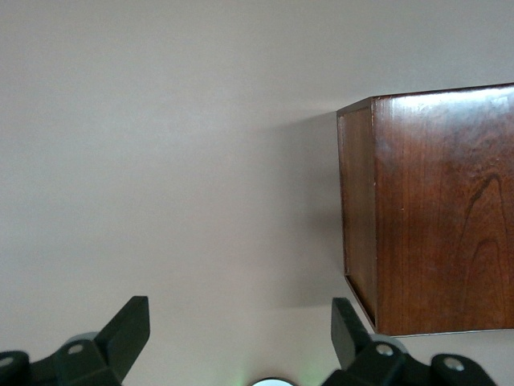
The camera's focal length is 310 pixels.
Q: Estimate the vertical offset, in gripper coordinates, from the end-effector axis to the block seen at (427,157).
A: Up: 0.092 metres.
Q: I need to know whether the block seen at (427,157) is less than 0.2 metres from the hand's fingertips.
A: No.
